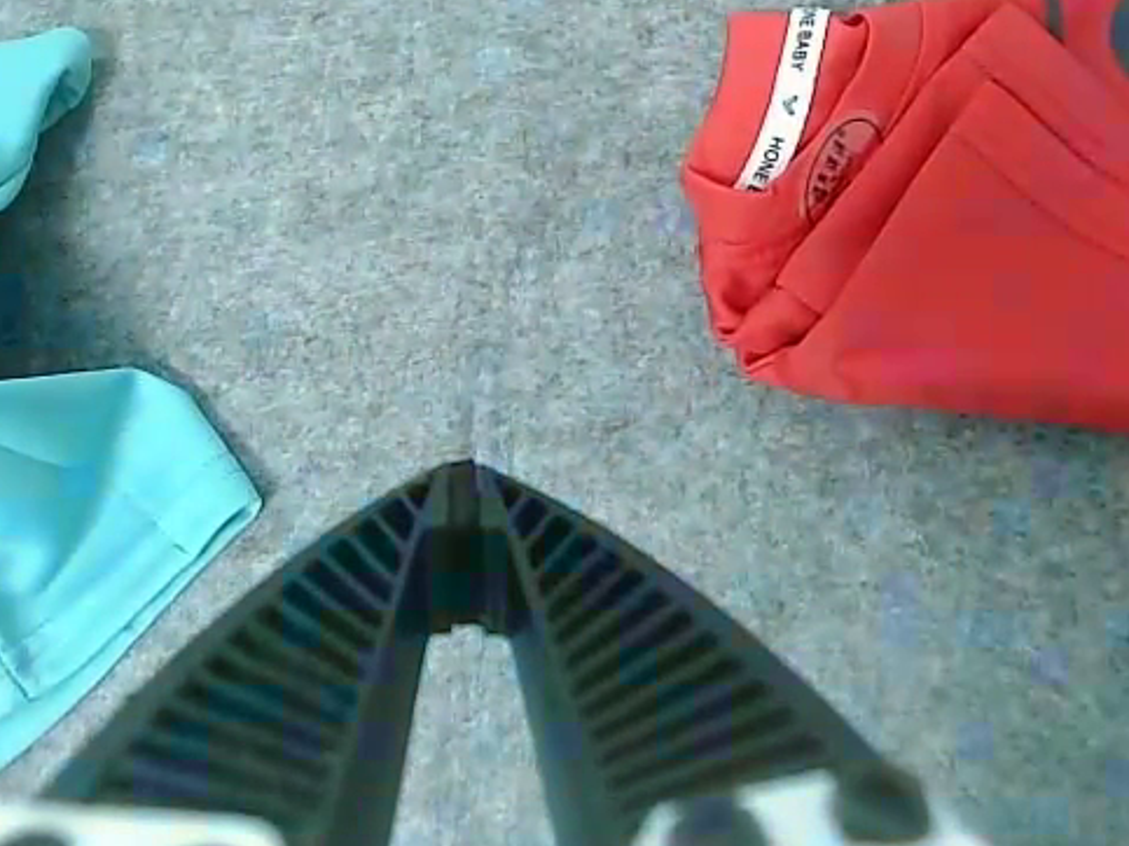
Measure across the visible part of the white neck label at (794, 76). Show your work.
Real size ≈ 5.4 cm
Edge pixels: (760, 190), (816, 7)
Apparent size = √((816 − 760)² + (190 − 7)²) = 191 px
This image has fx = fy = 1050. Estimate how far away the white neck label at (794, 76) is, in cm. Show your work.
Depth = focal length × real size ÷ apparent size = 1050 × 5.4 ÷ 191 = 29.7 cm
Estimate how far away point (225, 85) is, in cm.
33.6
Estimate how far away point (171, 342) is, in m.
0.325
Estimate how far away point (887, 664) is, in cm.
28.1
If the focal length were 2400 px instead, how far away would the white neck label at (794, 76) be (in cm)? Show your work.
Depth = focal length × real size ÷ apparent size = 2400 × 5.4 ÷ 191 = 67.9 cm
